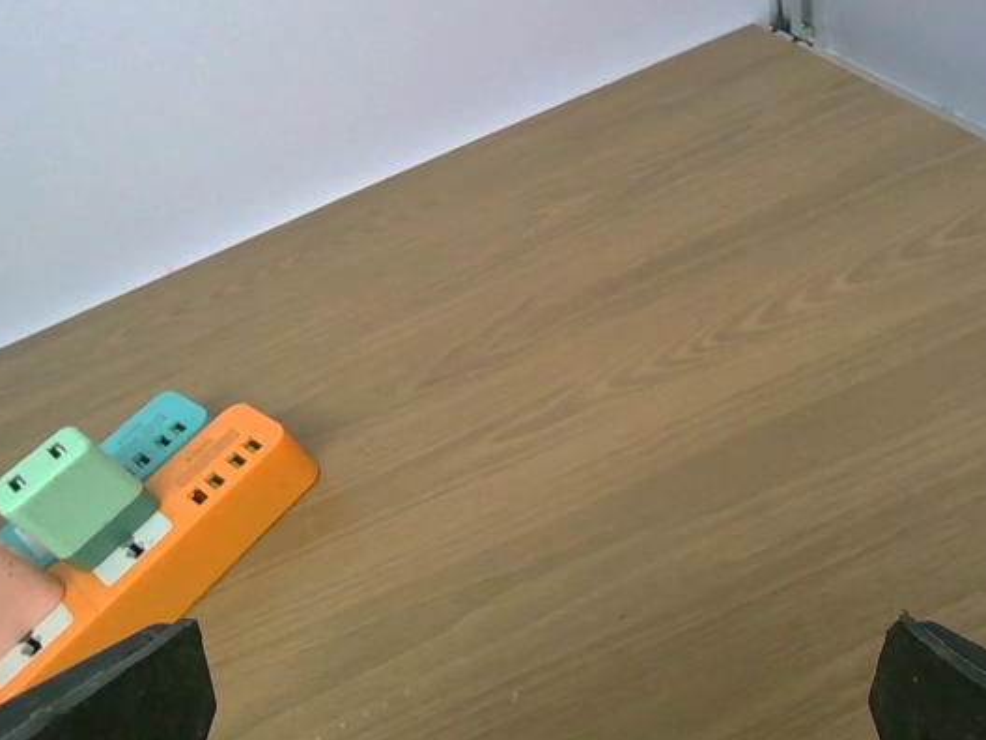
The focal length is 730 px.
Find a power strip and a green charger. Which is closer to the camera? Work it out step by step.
Power strip: at (236, 479), depth ≈ 31.5 cm
Green charger: at (71, 498), depth ≈ 28.5 cm
Depths: 28.5 < 31.5
Closer to the camera: green charger
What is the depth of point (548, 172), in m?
0.479
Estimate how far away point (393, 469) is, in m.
0.336
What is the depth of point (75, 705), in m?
0.068
